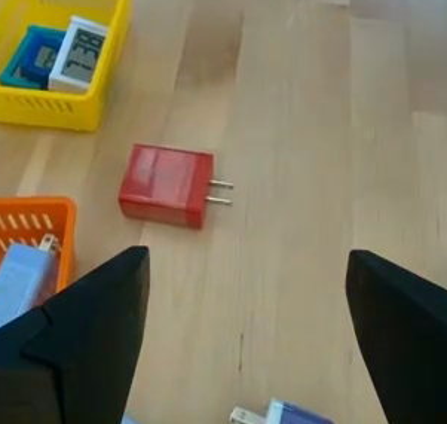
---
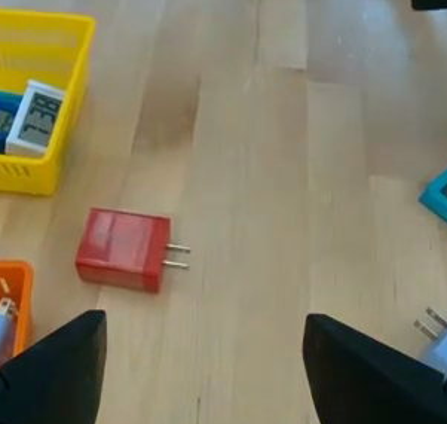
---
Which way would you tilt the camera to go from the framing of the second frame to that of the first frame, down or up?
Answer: Down
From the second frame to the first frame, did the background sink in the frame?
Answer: No
